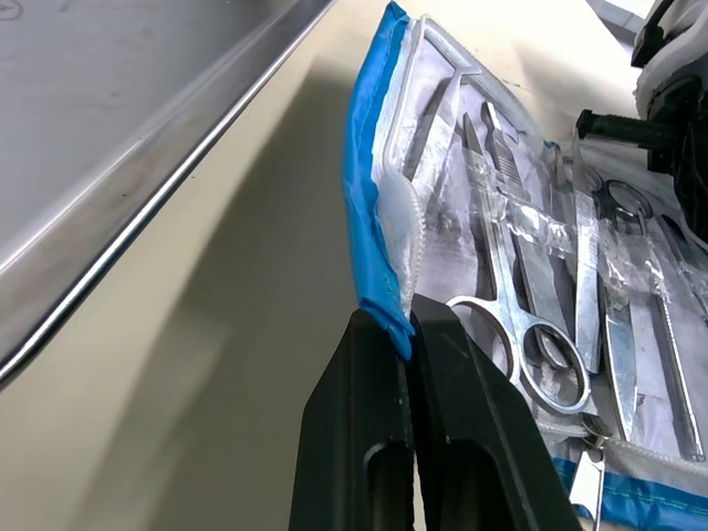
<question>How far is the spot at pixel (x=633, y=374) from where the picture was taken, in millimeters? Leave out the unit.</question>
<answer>121</answer>
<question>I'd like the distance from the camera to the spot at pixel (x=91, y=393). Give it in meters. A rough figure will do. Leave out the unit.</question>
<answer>0.08</answer>
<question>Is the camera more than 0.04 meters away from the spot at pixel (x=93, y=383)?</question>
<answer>yes</answer>
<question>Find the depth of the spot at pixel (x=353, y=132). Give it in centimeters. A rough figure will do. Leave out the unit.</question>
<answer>11</answer>
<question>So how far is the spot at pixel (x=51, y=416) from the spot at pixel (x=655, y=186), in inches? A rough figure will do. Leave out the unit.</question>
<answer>9</answer>
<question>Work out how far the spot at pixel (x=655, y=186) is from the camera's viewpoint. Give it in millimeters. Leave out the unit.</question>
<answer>198</answer>
